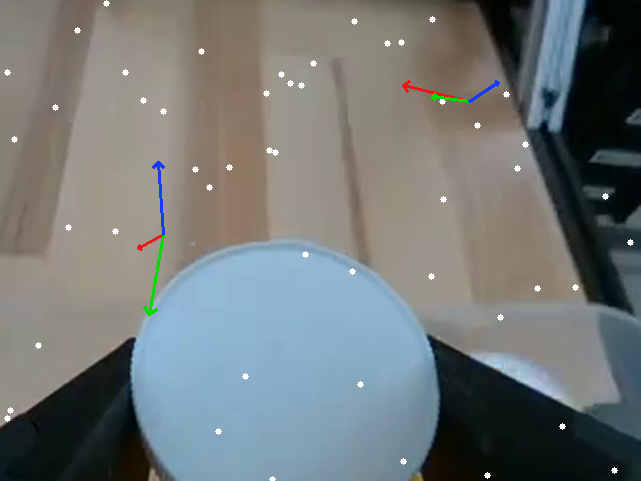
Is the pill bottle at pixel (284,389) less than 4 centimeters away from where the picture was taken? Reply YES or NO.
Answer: NO.
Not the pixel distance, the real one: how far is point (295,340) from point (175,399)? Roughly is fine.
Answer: 2 centimeters.
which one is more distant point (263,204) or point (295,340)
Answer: Point (263,204).
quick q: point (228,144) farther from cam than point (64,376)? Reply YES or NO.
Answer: YES.
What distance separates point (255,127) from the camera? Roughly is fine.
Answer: 30 centimeters.
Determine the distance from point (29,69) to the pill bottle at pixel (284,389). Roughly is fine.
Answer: 27 centimeters.
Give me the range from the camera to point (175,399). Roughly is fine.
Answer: 8 centimeters.
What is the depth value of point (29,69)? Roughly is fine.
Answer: 29 centimeters.
